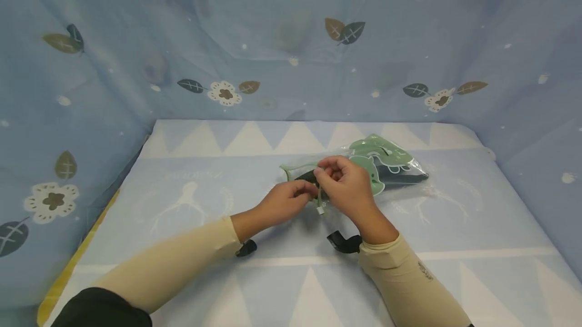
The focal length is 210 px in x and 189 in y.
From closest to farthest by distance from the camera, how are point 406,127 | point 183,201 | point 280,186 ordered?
1. point 280,186
2. point 183,201
3. point 406,127

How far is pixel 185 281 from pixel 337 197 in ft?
0.85

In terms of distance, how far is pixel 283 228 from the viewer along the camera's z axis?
479mm

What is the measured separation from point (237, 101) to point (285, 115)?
0.15 metres

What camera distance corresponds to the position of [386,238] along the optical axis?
1.055ft

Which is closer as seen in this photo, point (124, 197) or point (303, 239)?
point (303, 239)

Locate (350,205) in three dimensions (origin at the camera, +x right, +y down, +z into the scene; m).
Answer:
(0.088, 0.071, 0.332)

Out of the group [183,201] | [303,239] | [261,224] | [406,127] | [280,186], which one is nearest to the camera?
[261,224]

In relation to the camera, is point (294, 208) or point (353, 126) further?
point (353, 126)

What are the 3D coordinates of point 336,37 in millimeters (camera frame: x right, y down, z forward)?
(95, -311, 476)

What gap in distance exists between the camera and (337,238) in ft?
1.26

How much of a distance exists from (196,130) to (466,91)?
0.82 metres

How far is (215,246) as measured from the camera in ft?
1.05

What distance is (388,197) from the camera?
20.56 inches

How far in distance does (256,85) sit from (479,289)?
2.348ft

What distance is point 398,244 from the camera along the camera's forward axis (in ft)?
1.04

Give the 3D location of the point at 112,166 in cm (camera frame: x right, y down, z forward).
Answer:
(-47.6, 0.7, 56.6)

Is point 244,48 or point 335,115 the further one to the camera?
point 335,115

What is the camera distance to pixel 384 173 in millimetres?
543

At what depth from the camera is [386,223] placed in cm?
33.5

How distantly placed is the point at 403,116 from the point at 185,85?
2.149ft

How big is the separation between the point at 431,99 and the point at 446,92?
0.04 m

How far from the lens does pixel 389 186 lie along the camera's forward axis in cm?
53.8
